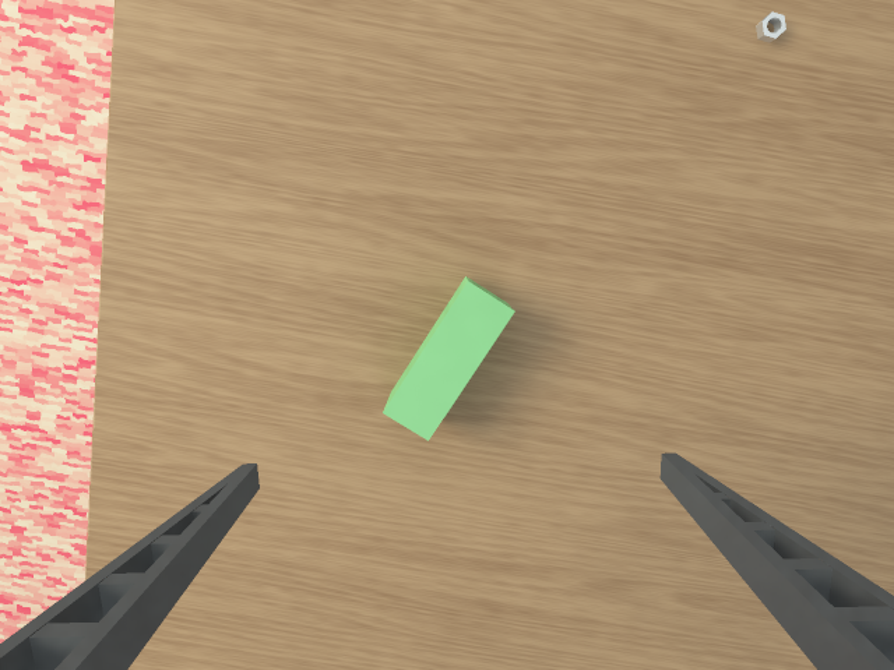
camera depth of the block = 22.5cm.
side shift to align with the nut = Right: 14.1cm.
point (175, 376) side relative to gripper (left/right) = Left.
